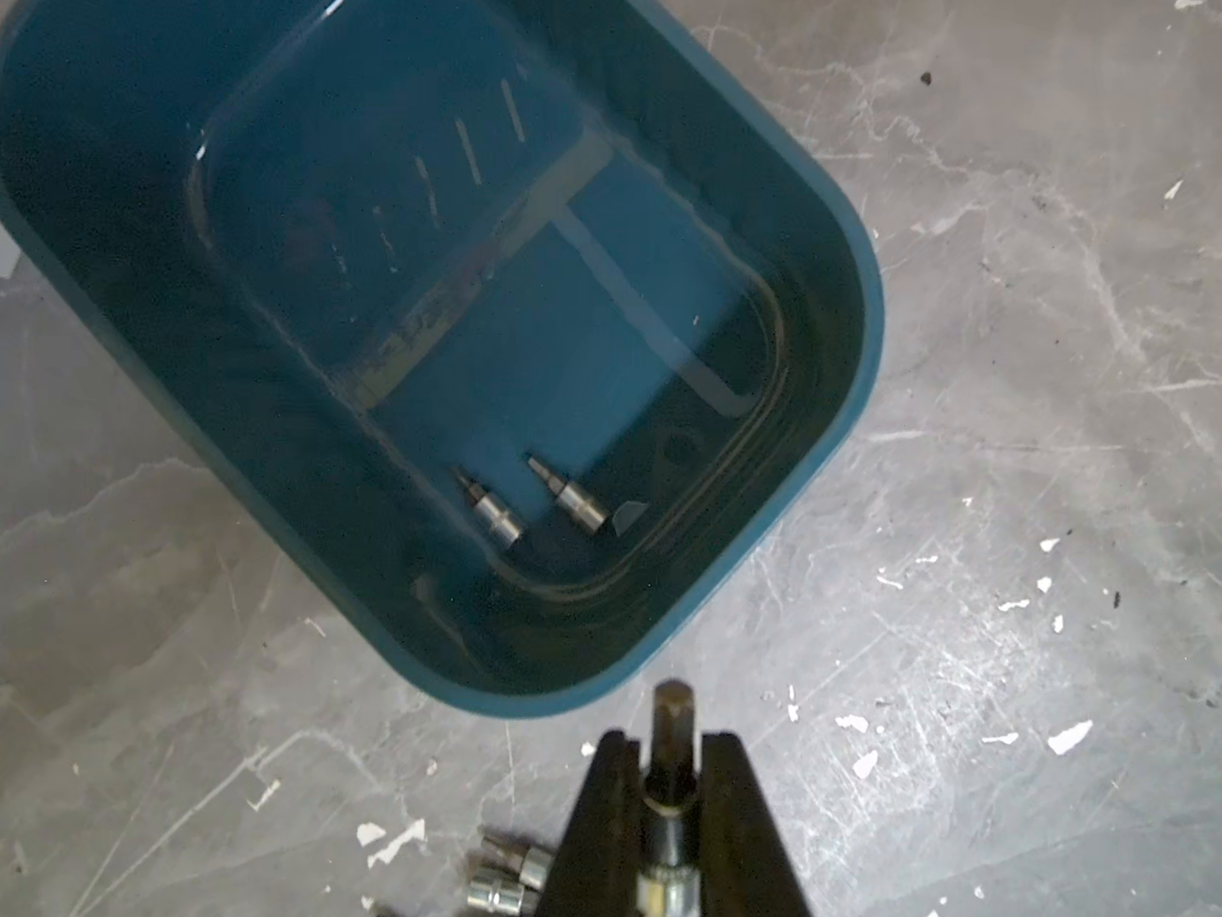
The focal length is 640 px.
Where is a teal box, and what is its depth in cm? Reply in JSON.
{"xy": [111, 265], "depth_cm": 19.0}
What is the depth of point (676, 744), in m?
0.086
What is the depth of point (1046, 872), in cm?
22.2
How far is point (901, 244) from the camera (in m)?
0.239
